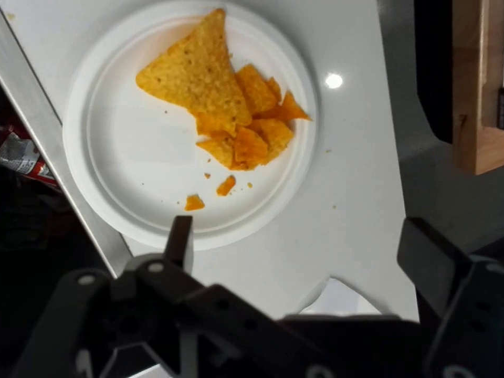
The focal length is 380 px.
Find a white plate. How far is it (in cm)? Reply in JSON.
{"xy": [139, 164], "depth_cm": 23.8}
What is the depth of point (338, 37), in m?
0.24
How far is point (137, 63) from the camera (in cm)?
21.5
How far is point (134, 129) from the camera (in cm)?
22.9
